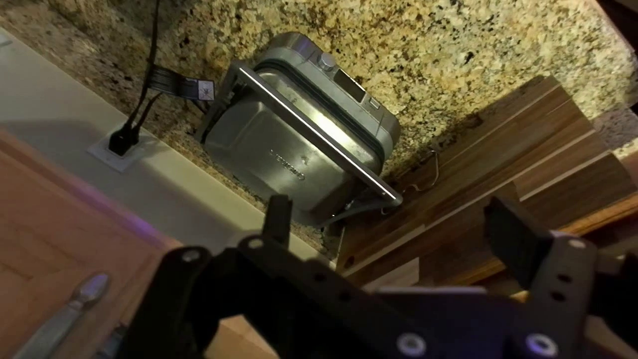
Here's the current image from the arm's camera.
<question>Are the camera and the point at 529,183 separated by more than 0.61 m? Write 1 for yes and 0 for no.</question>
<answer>0</answer>
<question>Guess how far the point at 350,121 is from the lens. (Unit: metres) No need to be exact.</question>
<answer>0.64 m</answer>
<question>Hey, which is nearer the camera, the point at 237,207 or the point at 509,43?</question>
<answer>the point at 509,43</answer>
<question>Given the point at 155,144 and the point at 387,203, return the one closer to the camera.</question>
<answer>the point at 387,203</answer>
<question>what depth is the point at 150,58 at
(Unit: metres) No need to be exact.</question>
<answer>0.61 m</answer>
